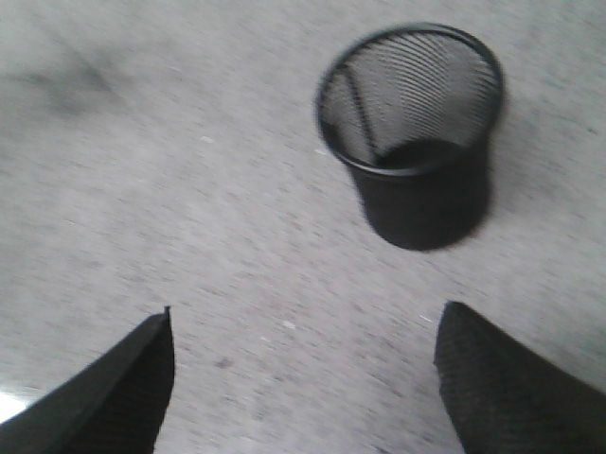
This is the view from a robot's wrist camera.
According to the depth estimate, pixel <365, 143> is 11.6 inches from the camera.
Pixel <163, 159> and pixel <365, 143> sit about 7.2 inches from each other.
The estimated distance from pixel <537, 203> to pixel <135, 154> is 12.4 inches.
